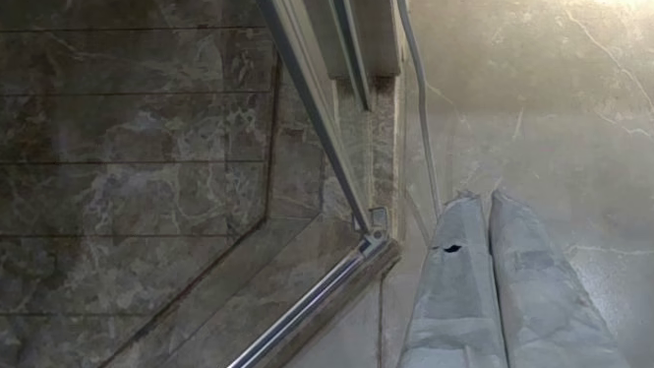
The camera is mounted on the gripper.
**Question:** What's the distance from my viewpoint to pixel column 71, row 116?
(A) 1347 millimeters
(B) 2556 millimeters
(C) 710 millimeters
**Answer:** C

**Question:** Camera-to-pixel column 111, row 246 range?
(A) 156 millimeters
(B) 649 millimeters
(C) 76 millimeters
(D) 318 millimeters
**Answer:** B

**Question:** In this picture, how far from the camera is pixel column 103, row 338?
(A) 920 millimeters
(B) 274 millimeters
(C) 410 millimeters
(D) 614 millimeters
**Answer:** D

**Question:** From where the camera sits, does pixel column 129, row 15 lie nearer than pixel column 60, row 324?
(A) No
(B) Yes
**Answer:** A

**Question:** Let me know the depth of pixel column 417, row 177.
(A) 362 millimeters
(B) 656 millimeters
**Answer:** B

